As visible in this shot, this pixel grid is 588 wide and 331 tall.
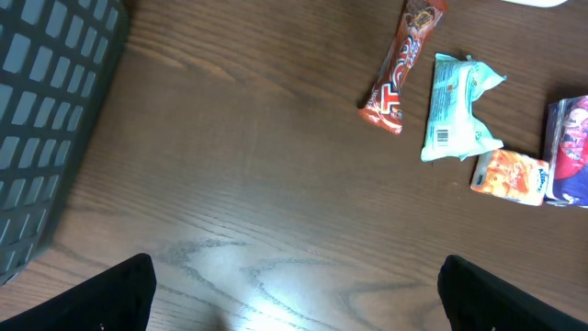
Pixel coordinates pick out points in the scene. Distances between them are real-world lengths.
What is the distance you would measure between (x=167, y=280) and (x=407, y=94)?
0.367 m

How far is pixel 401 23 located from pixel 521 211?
0.908 feet

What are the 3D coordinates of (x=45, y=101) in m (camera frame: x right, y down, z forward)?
(-0.208, -0.053, 0.244)

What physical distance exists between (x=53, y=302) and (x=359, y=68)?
0.357m

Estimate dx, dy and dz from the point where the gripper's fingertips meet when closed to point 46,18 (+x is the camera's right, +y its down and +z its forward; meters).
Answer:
(-0.182, -0.141, 0.121)

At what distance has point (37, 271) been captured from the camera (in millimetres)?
348

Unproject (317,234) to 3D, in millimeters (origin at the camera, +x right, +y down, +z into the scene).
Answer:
(25, 83, 361)

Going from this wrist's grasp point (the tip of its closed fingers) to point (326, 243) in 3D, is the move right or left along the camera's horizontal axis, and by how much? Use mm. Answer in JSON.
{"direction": "right", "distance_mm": 37}

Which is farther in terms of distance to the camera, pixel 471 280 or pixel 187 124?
pixel 187 124

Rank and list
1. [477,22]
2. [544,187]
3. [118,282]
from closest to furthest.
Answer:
[118,282], [544,187], [477,22]

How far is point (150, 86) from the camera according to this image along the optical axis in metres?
0.352

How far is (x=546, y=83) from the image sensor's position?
372mm

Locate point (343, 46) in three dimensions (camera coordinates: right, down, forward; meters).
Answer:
(0.057, -0.145, 0.361)

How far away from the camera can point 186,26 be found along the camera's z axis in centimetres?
35.3

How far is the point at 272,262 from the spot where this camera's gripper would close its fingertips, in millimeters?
278

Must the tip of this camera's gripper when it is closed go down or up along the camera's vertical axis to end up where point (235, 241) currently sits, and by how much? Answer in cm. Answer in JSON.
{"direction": "down", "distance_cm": 5.6}

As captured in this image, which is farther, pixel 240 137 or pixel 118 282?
pixel 240 137

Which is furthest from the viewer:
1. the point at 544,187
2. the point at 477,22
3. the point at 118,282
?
the point at 477,22

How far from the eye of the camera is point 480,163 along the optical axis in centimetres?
34.8

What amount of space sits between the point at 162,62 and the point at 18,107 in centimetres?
16.2

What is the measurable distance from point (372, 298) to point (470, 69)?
0.935ft

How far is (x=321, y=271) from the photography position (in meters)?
0.362

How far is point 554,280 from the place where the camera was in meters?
0.373

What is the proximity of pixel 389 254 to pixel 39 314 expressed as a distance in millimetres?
356

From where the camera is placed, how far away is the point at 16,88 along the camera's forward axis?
0.693ft

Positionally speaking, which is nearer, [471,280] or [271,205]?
[471,280]

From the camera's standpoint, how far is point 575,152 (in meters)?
0.319
